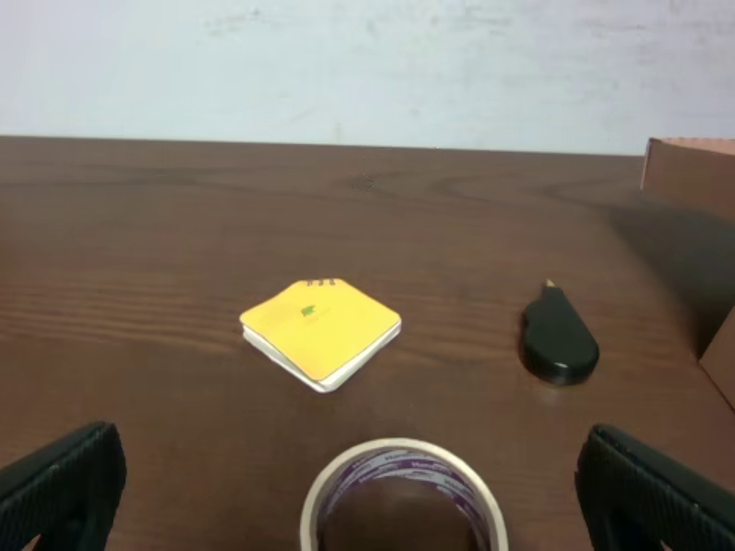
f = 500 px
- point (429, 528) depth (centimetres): 24.1
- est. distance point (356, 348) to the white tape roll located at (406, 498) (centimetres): 9.6
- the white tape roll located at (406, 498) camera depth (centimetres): 25.4
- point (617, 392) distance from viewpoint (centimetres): 31.4
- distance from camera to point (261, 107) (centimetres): 58.7
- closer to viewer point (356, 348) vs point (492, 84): point (356, 348)
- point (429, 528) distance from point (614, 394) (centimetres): 15.2
